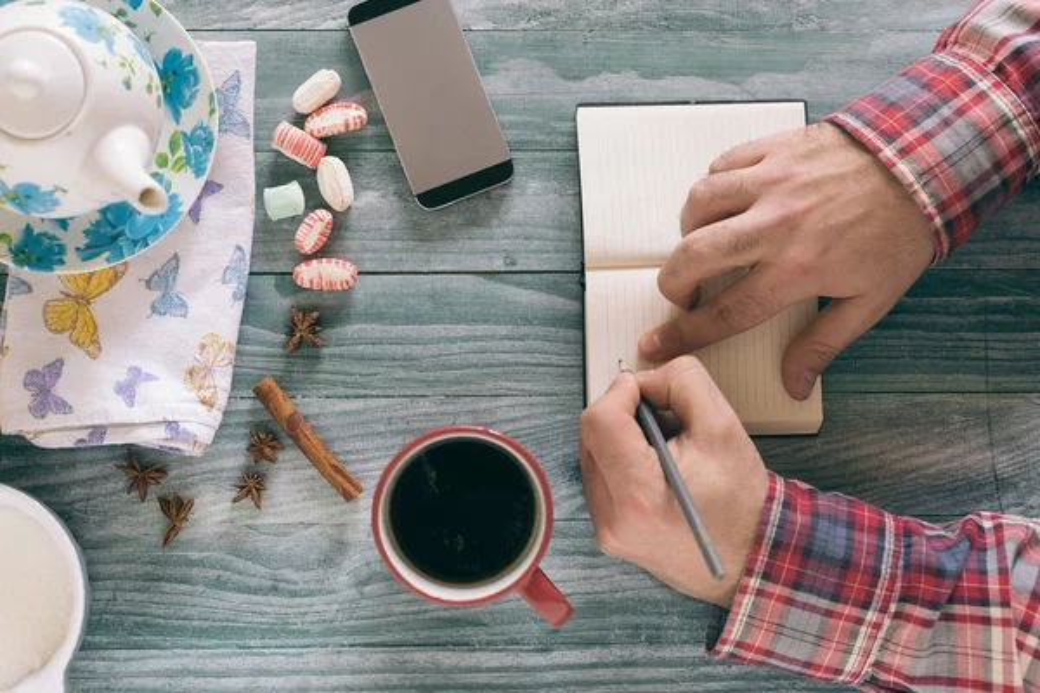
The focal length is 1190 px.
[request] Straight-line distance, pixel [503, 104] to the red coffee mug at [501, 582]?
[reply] 28.6 cm
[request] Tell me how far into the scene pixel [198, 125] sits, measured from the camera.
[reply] 63.1 cm
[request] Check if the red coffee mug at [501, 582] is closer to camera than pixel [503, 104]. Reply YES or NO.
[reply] YES
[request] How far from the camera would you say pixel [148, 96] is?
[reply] 57.1 cm
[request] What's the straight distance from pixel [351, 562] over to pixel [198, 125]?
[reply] 25.6 cm
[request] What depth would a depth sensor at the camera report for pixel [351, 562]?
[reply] 67.8 cm
